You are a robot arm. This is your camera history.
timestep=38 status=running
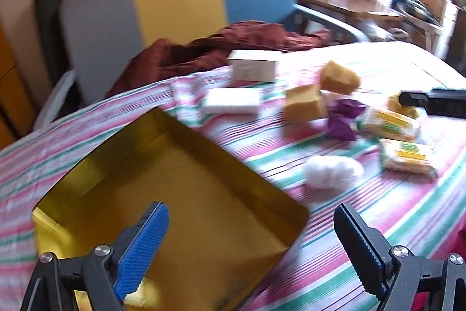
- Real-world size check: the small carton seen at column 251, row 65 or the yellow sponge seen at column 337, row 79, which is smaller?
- The yellow sponge
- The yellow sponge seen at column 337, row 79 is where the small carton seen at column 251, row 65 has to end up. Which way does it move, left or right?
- Right
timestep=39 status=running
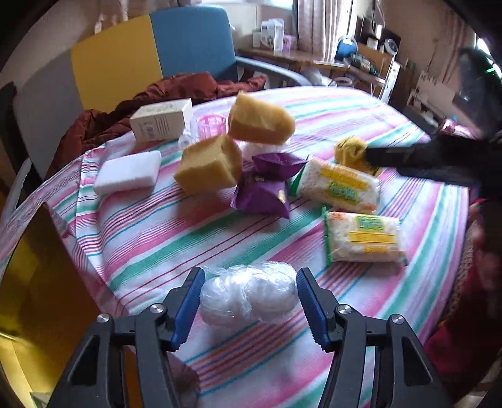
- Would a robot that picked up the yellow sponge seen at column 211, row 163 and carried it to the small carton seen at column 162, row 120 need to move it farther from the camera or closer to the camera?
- Farther
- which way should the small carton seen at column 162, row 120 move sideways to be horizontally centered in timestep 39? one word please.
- Right
